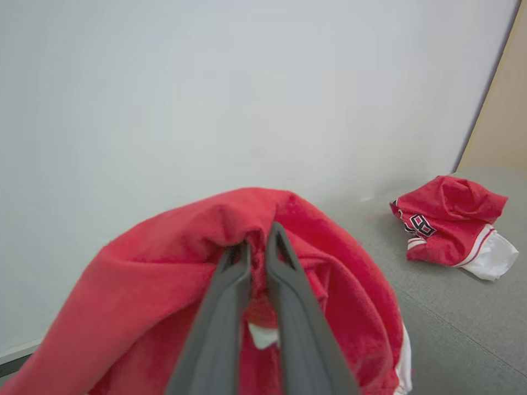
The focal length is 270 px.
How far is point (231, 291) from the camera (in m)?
0.074
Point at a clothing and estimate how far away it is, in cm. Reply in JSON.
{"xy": [447, 213], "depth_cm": 44.9}
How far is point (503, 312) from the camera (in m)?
0.384
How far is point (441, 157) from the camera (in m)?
1.367
